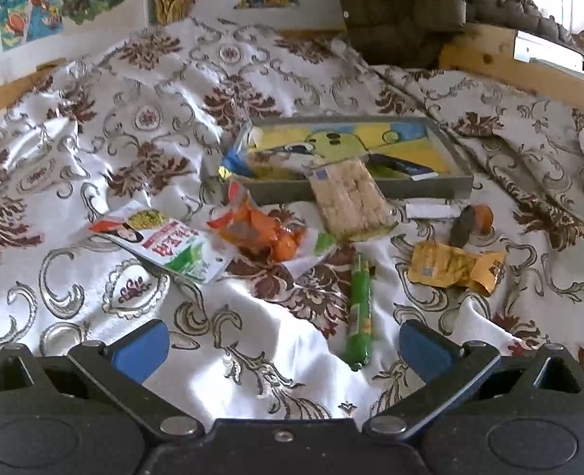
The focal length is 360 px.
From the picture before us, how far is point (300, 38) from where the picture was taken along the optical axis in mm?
1096

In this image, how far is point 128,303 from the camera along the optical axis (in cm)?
28.6

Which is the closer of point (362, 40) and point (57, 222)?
point (57, 222)

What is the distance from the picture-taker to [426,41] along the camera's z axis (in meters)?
0.794

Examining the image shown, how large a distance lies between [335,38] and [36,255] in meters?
1.053

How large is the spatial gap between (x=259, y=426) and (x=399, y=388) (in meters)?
0.219

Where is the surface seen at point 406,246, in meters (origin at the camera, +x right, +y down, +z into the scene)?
(0.128, 0.010, 0.387)

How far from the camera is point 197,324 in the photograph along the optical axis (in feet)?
0.927

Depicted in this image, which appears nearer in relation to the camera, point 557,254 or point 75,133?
point 557,254

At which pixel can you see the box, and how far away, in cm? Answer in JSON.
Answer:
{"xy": [443, 186], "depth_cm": 44.9}

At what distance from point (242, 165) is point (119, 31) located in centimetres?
87.3

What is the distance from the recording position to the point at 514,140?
481 mm

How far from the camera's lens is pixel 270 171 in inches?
19.79

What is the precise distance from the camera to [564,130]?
469 mm

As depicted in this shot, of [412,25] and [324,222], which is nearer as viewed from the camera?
[324,222]

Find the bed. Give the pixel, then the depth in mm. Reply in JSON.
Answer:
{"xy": [99, 108], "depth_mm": 622}

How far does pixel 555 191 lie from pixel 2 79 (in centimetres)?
155.8

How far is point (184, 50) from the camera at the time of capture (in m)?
0.741

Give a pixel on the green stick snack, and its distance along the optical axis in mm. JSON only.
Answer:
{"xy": [360, 306], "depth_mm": 306}

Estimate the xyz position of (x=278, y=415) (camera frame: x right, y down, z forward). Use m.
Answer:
(-0.008, 0.115, 0.211)
